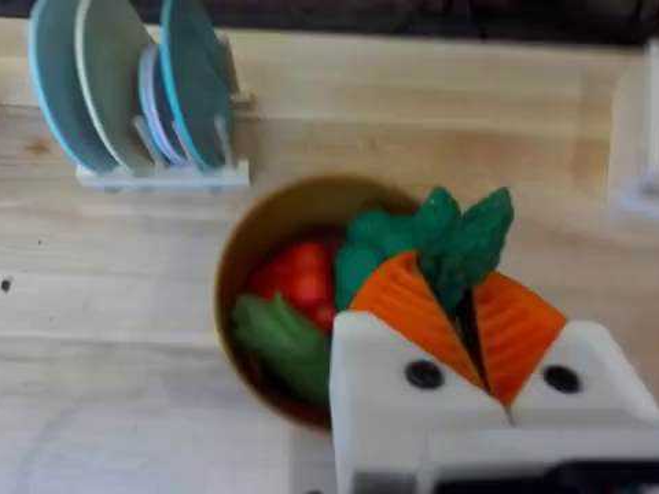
Looking through the camera, the surface at (563,32) is about 1.540 meters away.
From where the picture was taken, the red toy at (295,275) is about 0.295 meters away.
In this photo, of the surface at (518,140) and the surface at (114,419), the one closer to the camera is the surface at (114,419).
The surface at (434,83) appears at a camera distance of 0.430 meters.
The surface at (643,244) sits 0.388 meters from the camera.
Looking through the camera, the surface at (106,303) is about 0.347 meters away.
By my estimate, the surface at (295,146) is 0.402 meters from the camera.
